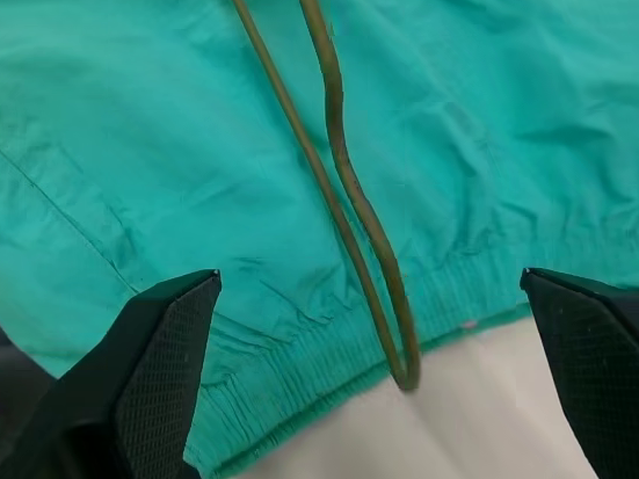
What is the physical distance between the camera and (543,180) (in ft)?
0.676

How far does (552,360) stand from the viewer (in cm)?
9.2

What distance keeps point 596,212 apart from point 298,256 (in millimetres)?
136

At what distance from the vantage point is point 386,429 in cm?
18.7

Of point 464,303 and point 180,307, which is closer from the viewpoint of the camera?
point 180,307

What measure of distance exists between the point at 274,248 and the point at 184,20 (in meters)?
0.103

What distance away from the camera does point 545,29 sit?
0.220 m

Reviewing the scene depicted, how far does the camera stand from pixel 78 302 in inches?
6.47

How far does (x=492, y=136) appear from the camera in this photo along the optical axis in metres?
0.206

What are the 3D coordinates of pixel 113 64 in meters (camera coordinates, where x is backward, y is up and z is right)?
(-0.183, 0.069, -0.082)

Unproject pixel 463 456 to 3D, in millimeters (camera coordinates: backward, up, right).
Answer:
(-191, -91, 60)

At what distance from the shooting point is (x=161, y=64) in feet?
0.612

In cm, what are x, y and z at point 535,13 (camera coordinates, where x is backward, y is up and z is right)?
(-22.0, 10.9, 10.4)

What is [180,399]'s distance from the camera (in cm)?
7.9

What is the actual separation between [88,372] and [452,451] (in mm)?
169

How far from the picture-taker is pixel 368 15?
0.198 m

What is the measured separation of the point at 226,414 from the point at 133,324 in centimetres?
9.9

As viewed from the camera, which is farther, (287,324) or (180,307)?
(287,324)

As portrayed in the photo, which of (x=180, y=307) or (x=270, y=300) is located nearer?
(x=180, y=307)

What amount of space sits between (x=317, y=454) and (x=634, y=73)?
0.231 metres

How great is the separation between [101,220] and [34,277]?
3.1 centimetres
